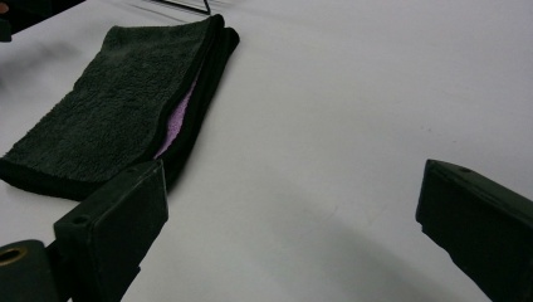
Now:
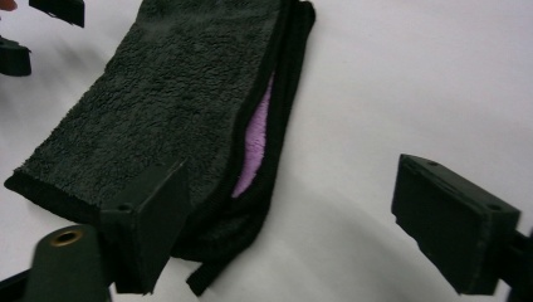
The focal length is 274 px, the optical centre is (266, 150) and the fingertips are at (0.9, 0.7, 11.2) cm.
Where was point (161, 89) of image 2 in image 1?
[113, 96]
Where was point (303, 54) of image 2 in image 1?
[225, 65]
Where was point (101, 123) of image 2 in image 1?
[66, 123]
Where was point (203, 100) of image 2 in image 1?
[142, 100]
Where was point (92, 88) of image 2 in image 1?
[62, 101]
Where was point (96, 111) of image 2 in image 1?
[63, 115]
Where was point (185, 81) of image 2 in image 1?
[132, 89]
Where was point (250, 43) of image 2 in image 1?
[182, 59]
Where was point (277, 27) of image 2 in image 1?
[203, 47]
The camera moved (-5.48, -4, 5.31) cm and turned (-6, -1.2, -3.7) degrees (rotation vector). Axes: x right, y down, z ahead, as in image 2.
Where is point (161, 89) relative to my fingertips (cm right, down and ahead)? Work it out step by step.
Same point in image 1: (113, 96)
Lens distortion: small
Without the rotation = (113, 96) rotated by (6, 1.2, 3.7) degrees = (121, 56)
Disparity in x = 121 - 161 = -40 px
Pixels from centre = 121 - 266 = -145 px
Depth = (focal length × move right - pixels from centre × move ahead) / disparity = (274 × (-5.48) - (-145) × 5.31) / (-40) = (-1501.52 - (-769.95)) / (-40) = -731.57 / (-40) = 18.3 cm
Right of the camera = (x - centre x) × depth / focal length = (161 - 266) × 18.3 / 274 = -7.0 cm
Down from the camera = (y - centre y) × depth / focal length = (89 - 150) × 18.3 / 274 = -4.1 cm
Offset = (right, down, depth) - fingertips = (-7.0, -4.1, 18.3) - (0.9, 0.7, 11.2) = (-7.9, -4.8, 7.1) cm
If I closed now, would that point be between the fingertips? no
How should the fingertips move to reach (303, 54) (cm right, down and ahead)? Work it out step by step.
Same point in image 1: (225, 65)
Lens distortion: small
Without the rotation = (225, 65) rotated by (6, 1.2, 3.7) degrees = (236, 30)
Disparity in x = 236 - 303 = -67 px
Pixels from centre = 236 - 266 = -30 px
Depth = (focal length × move right - pixels from centre × move ahead) / disparity = (274 × (-5.48) - (-30) × 5.31) / (-67) = (-1501.52 - (-159.3)) / (-67) = -1342.22 / (-67) = 20.0 cm
Right of the camera = (x - centre x) × depth / focal length = (303 - 266) × 20.0 / 274 = 2.7 cm
Down from the camera = (y - centre y) × depth / focal length = (54 - 150) × 20.0 / 274 = -7.0 cm
Offset = (right, down, depth) - fingertips = (2.7, -7.0, 20.0) - (0.9, 0.7, 11.2) = (1.8, -7.7, 8.8) cm
If I closed now, would that point be between the fingertips? no
